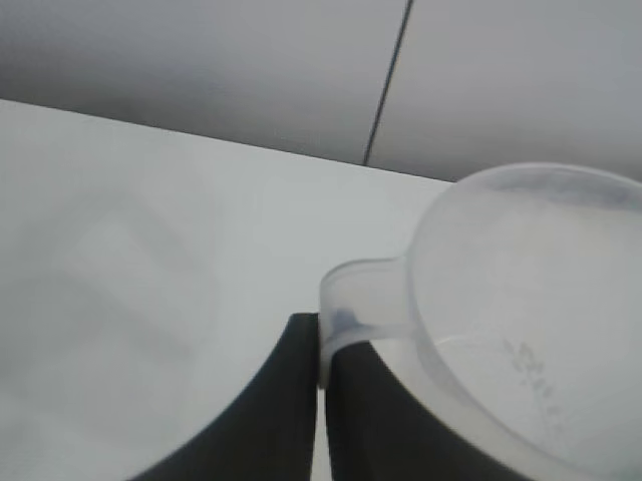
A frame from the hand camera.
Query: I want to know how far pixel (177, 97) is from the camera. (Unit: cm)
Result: Around 50.8 cm
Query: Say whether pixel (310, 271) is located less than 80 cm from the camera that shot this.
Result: Yes
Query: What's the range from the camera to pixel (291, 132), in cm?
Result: Around 53.1 cm
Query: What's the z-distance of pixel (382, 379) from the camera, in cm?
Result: Around 9.0 cm
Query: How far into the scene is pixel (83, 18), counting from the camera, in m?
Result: Around 0.444 m
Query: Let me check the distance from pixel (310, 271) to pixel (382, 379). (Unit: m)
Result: Around 0.285 m
